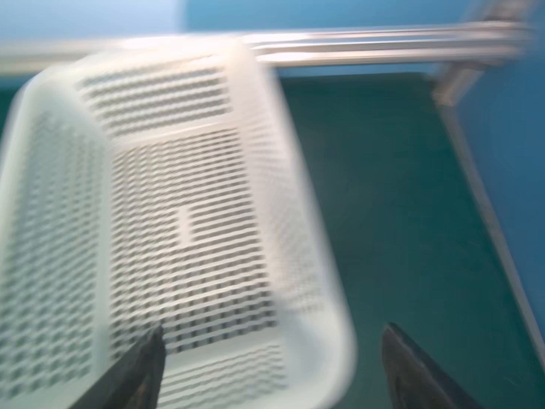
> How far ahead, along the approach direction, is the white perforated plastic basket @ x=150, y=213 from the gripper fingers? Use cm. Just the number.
21.7
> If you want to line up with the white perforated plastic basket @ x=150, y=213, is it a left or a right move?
left
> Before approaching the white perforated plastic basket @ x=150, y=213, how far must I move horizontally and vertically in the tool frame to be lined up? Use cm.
left: 14.6, down: 7.1
